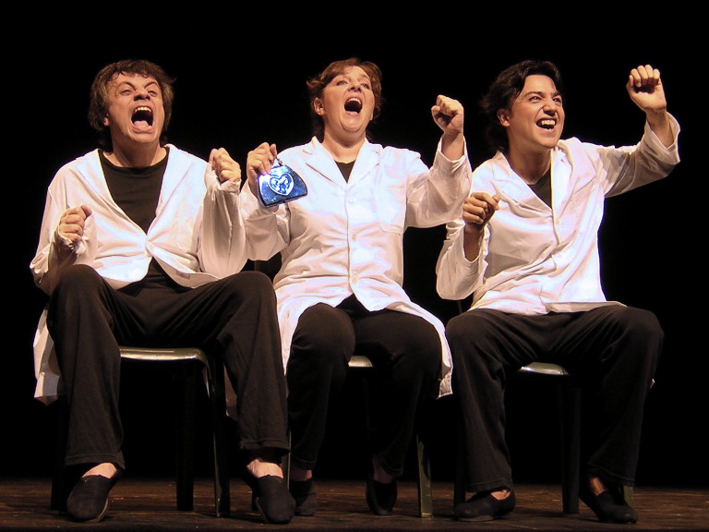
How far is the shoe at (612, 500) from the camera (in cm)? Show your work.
Edge pixels: (581, 500), (633, 506)
True size parallel to the image plane ≈ 14.5 cm
Size in pixels = √((633 − 581)² + (506 − 500)²) = 52 px
Focal length ≈ 1190 px
Depth = focal length × true size ÷ size in pixels = 1190 × 14.5 ÷ 52 = 331.8 cm
